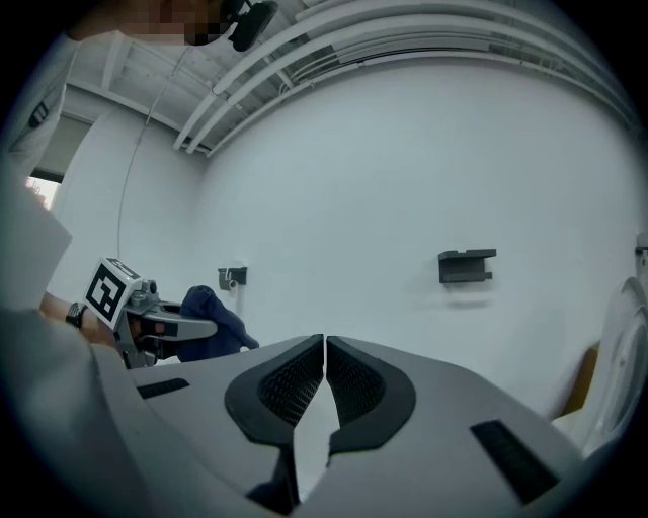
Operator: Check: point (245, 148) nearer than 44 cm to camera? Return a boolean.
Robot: False
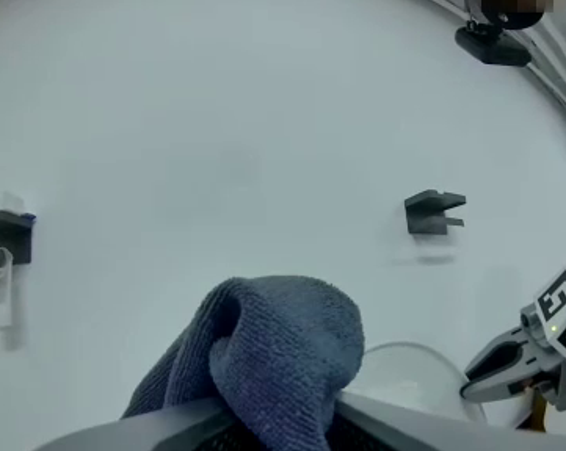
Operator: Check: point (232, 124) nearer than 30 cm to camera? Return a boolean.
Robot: False
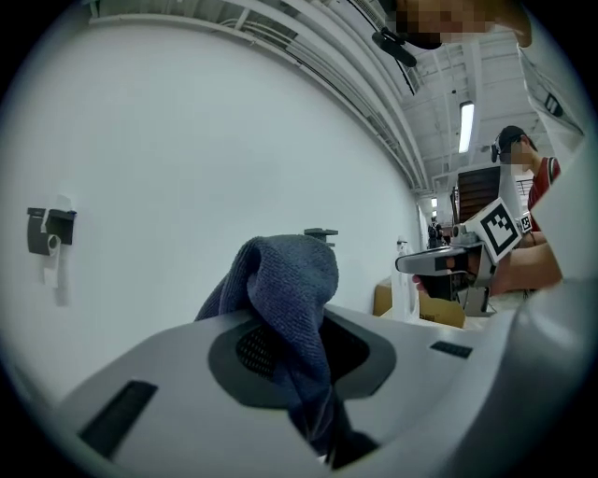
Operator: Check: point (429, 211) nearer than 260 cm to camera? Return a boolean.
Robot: False
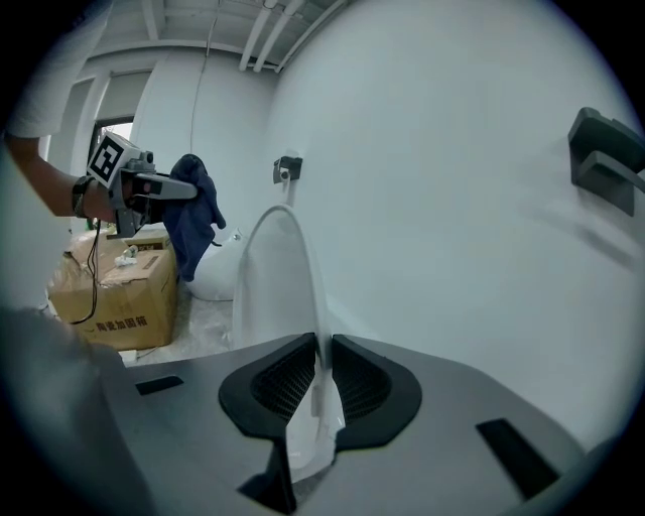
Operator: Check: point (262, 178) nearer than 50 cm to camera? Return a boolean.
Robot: False
